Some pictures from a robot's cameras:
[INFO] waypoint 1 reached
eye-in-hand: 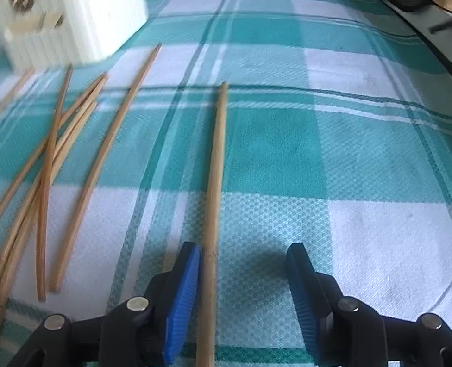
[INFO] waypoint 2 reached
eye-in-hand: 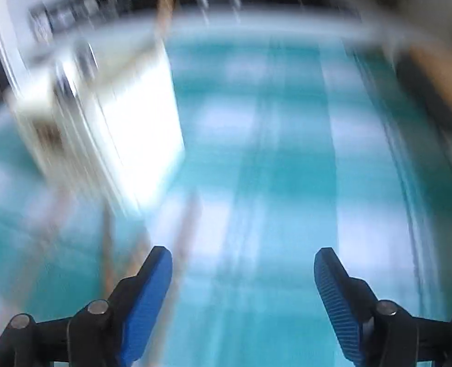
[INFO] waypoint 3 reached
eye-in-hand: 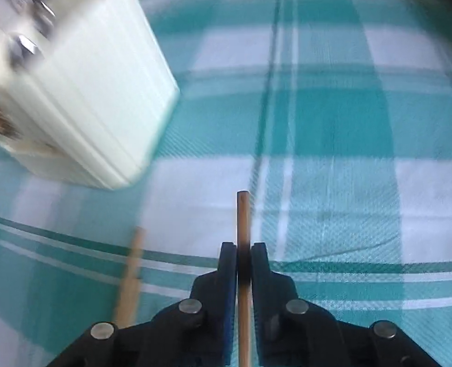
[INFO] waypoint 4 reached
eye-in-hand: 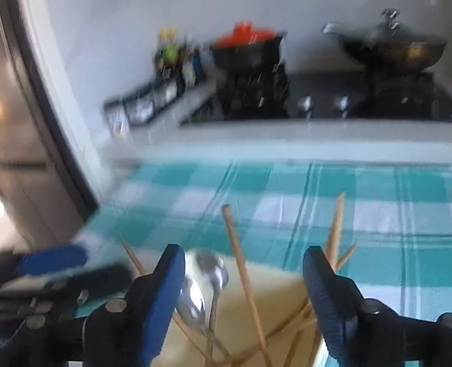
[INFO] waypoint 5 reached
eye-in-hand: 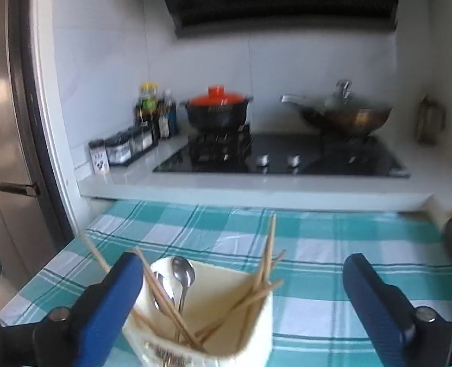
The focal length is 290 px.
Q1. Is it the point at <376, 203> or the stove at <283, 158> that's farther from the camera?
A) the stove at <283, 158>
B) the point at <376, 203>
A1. A

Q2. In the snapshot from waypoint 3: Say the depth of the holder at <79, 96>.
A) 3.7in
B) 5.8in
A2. B

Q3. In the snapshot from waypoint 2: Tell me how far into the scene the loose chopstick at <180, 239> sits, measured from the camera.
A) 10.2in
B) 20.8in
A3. A

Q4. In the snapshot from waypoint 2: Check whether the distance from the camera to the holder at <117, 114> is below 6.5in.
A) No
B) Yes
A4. A

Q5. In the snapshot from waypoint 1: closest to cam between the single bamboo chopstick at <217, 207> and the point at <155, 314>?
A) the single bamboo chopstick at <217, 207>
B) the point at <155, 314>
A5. B

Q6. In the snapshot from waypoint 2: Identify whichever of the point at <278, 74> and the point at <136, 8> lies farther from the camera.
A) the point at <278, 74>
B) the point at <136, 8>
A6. B

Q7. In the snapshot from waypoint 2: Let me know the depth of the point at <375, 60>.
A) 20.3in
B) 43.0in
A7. A

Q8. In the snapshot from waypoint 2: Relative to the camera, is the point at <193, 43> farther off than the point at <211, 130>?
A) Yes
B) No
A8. A

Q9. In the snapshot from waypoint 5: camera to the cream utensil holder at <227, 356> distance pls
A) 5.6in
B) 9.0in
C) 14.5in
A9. B

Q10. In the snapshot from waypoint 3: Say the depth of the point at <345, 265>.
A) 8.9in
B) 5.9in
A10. B

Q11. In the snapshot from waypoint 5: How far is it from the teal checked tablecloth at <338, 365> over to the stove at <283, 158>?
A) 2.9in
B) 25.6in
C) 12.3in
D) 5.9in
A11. B

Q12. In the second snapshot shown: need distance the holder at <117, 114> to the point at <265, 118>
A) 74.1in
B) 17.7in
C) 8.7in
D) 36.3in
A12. C

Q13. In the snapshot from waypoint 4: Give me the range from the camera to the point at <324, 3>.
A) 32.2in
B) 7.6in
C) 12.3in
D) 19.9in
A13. A

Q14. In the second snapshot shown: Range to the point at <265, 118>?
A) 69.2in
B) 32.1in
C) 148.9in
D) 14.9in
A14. D

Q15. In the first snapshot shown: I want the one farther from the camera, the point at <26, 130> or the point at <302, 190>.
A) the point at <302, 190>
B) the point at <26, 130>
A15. B

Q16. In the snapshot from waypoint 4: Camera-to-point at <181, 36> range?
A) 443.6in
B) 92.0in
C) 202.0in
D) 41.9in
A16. D

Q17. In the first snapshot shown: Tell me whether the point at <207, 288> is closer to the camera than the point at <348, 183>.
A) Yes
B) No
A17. A

